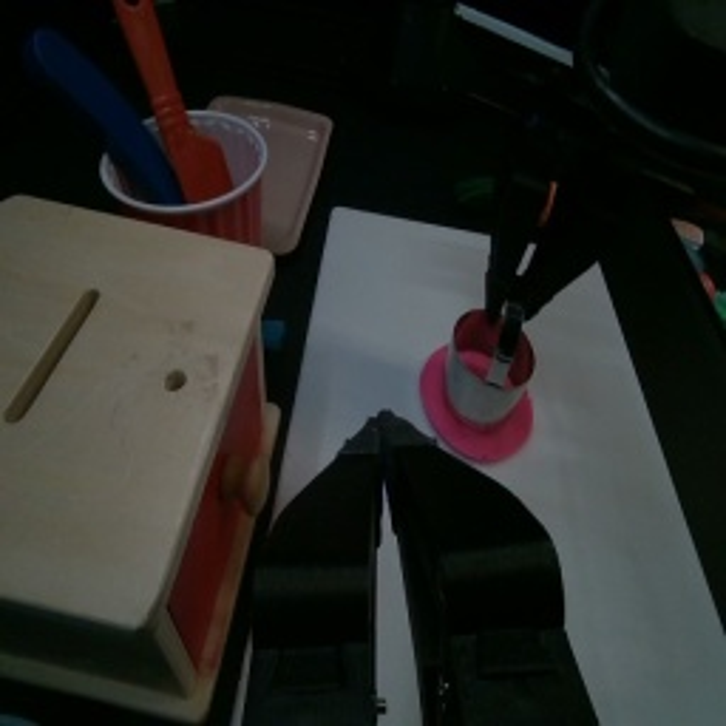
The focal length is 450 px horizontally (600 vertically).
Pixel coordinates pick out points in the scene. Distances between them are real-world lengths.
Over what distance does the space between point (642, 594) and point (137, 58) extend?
1.289ft

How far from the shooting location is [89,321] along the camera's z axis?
0.634 ft

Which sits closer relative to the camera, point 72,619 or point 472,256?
point 72,619

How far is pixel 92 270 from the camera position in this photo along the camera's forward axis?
8.26 inches

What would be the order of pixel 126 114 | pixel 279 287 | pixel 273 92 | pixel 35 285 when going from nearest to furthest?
1. pixel 35 285
2. pixel 126 114
3. pixel 279 287
4. pixel 273 92

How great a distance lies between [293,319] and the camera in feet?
1.173

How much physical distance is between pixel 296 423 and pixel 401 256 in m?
0.169

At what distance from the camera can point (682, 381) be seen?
36.2 centimetres

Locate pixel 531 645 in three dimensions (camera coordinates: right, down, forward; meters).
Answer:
(0.027, 0.033, 0.070)

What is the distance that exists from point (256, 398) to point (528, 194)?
17.1 cm

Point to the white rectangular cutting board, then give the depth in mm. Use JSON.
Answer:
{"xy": [582, 571], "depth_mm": 267}

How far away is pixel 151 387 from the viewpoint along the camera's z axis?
17.8 cm

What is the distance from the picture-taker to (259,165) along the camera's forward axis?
285mm

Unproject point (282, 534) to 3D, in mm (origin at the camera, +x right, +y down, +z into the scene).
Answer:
(-15, 23, 81)

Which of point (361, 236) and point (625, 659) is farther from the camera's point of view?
point (361, 236)

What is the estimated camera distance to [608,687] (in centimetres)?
23.4

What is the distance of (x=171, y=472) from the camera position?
160 mm

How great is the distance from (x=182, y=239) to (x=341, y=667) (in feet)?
0.655
